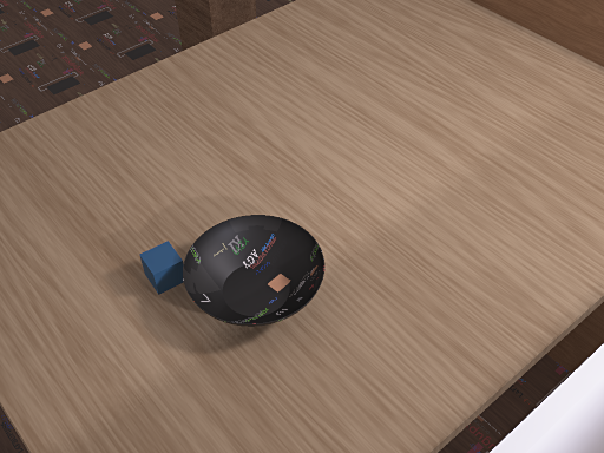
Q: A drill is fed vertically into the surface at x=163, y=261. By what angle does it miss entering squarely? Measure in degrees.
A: 1°
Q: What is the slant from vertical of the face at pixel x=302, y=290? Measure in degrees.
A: 49°
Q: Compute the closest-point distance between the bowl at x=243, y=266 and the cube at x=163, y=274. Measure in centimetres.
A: 1 centimeter
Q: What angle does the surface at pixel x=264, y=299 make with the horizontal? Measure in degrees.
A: 0°
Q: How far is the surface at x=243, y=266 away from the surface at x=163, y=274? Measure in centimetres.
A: 12 centimeters
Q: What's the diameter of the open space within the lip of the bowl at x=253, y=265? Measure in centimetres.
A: 19 centimeters
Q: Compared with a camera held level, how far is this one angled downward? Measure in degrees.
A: 47°
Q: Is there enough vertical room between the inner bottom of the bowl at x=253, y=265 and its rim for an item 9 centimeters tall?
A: no
